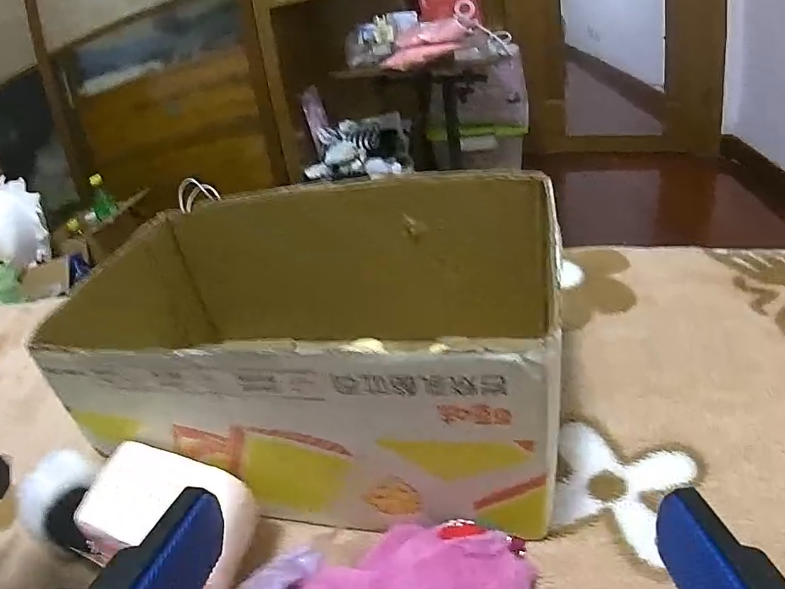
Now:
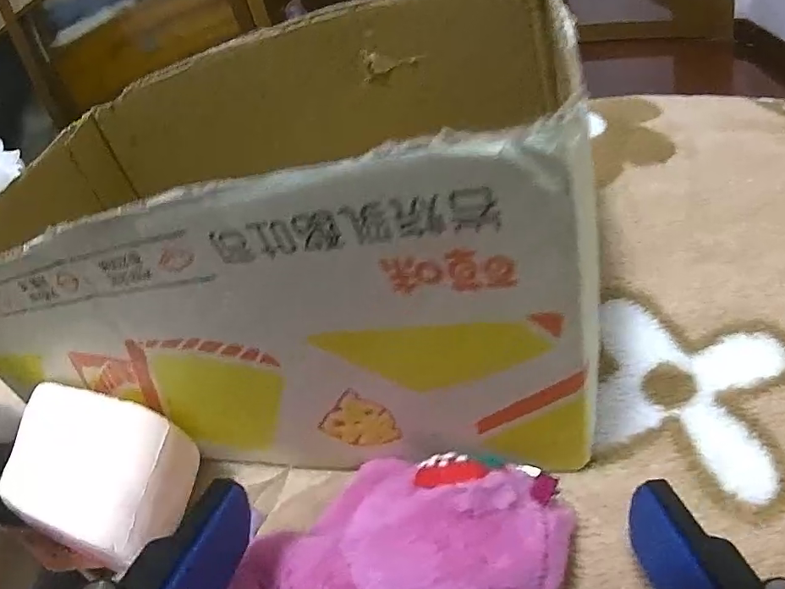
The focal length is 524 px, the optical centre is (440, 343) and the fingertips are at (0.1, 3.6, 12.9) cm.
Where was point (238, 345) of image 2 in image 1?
[326, 440]
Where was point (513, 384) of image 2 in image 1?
[501, 479]
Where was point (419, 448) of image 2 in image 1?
[433, 517]
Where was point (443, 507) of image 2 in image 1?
[458, 550]
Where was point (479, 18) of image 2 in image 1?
[495, 205]
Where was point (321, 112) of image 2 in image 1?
[365, 254]
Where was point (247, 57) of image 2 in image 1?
[312, 202]
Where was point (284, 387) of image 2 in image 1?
[350, 470]
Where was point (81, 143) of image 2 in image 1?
[157, 242]
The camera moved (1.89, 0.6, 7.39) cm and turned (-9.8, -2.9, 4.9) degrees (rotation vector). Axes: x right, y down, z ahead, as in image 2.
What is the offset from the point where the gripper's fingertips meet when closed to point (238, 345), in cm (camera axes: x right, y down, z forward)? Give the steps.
Same point in image 1: (326, 440)
Lens distortion: small
Without the rotation = (326, 440) rotated by (9.8, 2.9, -4.9) degrees = (360, 357)
Shift in x = 360 - 238 = 122 px
Pixels from centre = 360 - 440 = -80 px
Depth = (focal length × move right - pixels from centre × move ahead) / shift = (524 × 1.89 - (-80) × 7.39) / 122 = (990.36 - (-591.2)) / 122 = 1581.56 / 122 = 13.0 cm
Right of the camera ≈ -5.3 cm
Down from the camera ≈ 0.1 cm
From the fingertips = (right, down, depth) - fingertips = (-5.3, 0.1, 13.0) - (0.1, 3.6, 12.9) = (-5.4, -3.5, 0.1) cm
Would closing now pinch that exact spot? no
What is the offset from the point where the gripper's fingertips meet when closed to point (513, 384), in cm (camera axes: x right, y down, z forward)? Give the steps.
Same point in image 1: (501, 479)
Lens distortion: too large to triangulate
Depth by eye ≈ 12.0 cm
Right of the camera = (x - centre x) × depth / focal length = (513 - 440) × 12.0 / 524 = 1.7 cm
Down from the camera = (y - centre y) × depth / focal length = (384 - 343) × 12.0 / 524 = 0.9 cm
From the fingertips = (right, down, depth) - fingertips = (1.7, 0.9, 12.0) - (0.1, 3.6, 12.9) = (1.6, -2.7, -0.9) cm
Would closing now pinch that exact spot? no
